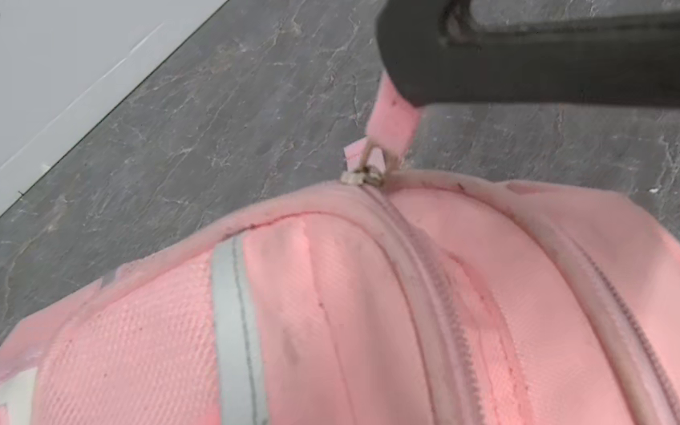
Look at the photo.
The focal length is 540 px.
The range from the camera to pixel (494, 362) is 10.7 cm.
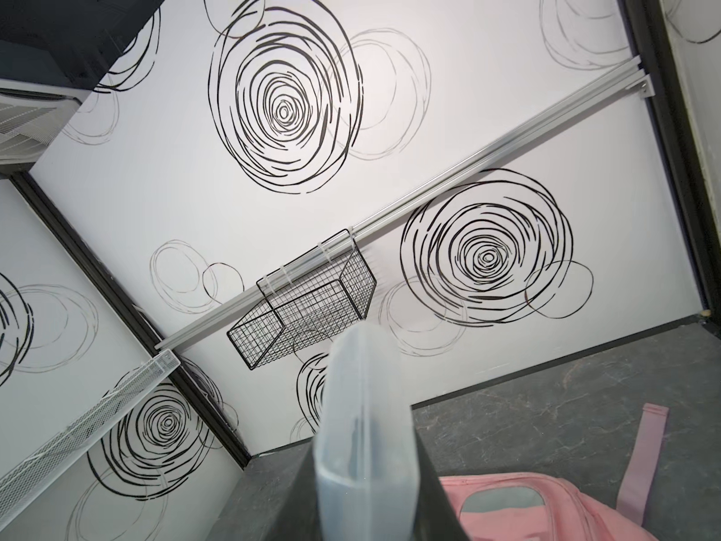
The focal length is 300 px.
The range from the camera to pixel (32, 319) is 69.3 cm.
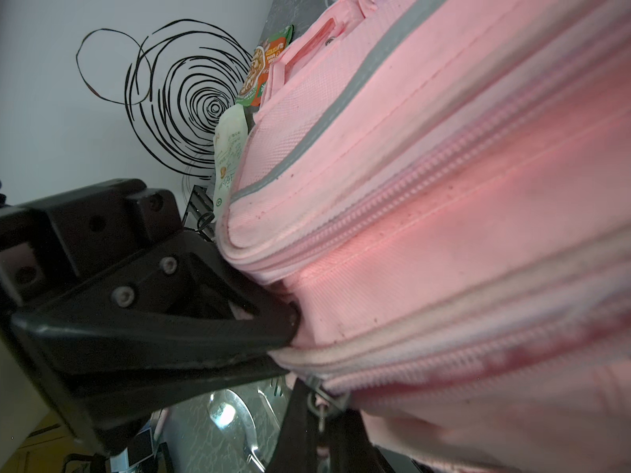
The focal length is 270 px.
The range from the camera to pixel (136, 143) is 58.8 cm.
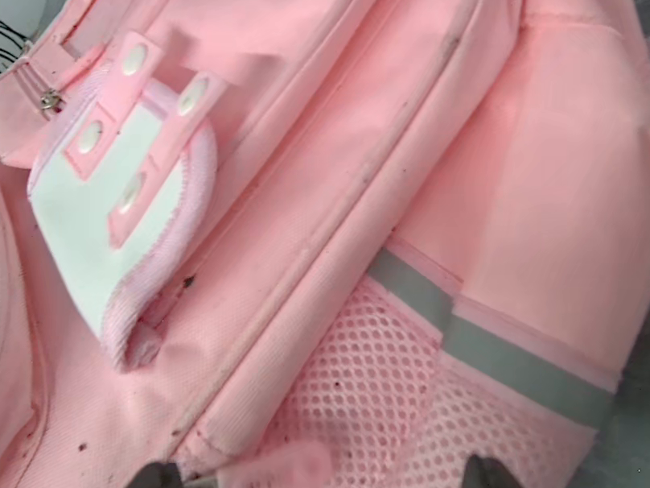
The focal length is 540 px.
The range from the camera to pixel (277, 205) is 15.1 cm.
